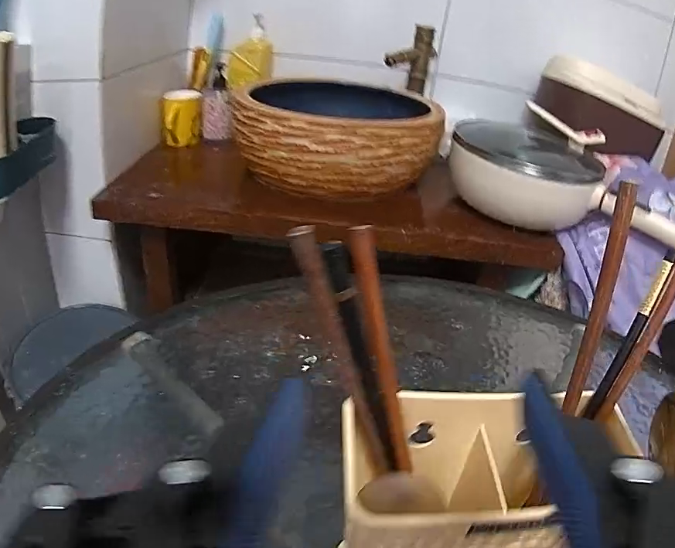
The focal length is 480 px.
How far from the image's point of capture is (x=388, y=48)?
3.251 ft

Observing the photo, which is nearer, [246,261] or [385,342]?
[385,342]

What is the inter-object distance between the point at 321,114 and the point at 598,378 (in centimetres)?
75.3

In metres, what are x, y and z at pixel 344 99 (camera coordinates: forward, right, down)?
(0.968, 0.007, -0.371)

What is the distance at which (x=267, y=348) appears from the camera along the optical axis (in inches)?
18.52

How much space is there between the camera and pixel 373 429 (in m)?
0.214

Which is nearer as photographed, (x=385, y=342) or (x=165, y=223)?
(x=385, y=342)

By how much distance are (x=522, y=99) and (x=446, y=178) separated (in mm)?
343

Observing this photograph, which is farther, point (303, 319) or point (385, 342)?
point (303, 319)

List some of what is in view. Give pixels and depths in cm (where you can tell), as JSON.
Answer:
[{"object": "round glass table", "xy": [167, 386]}, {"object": "spoon bowl", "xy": [673, 432], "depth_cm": 15.2}, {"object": "slanted divider", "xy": [484, 471], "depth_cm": 21.9}, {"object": "cream utensil holder", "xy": [453, 517], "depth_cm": 16.4}]

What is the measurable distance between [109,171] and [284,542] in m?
0.705

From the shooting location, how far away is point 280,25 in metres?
0.976

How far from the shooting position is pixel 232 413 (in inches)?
15.51

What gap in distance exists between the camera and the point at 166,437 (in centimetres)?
36.3

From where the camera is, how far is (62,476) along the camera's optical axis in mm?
309

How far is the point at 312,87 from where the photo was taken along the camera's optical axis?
37.02 inches

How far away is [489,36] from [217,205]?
724 millimetres

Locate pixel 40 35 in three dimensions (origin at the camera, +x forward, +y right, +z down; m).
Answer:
(0.625, -0.532, -0.392)
